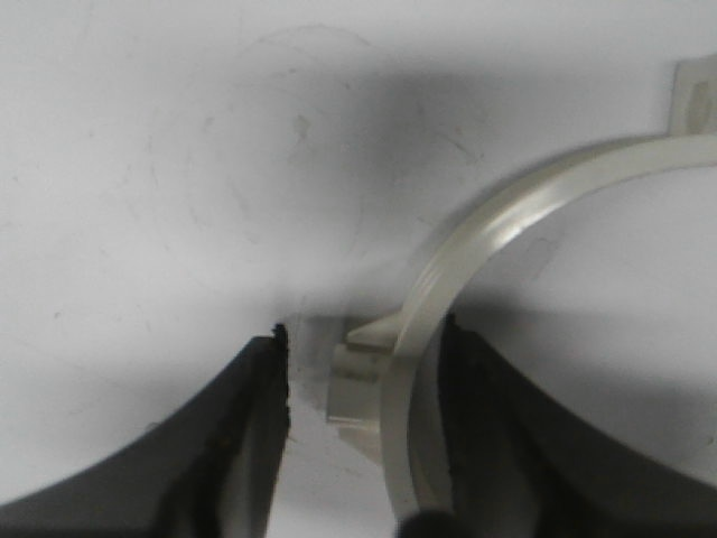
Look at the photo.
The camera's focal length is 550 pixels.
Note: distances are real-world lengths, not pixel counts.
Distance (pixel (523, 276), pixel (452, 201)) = 2.4 centimeters
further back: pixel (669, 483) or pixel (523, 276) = Pixel (523, 276)
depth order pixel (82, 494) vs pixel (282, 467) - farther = Pixel (282, 467)
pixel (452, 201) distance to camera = 12.8 centimeters
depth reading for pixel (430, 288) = 11.7 centimeters
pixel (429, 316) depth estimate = 11.8 centimeters
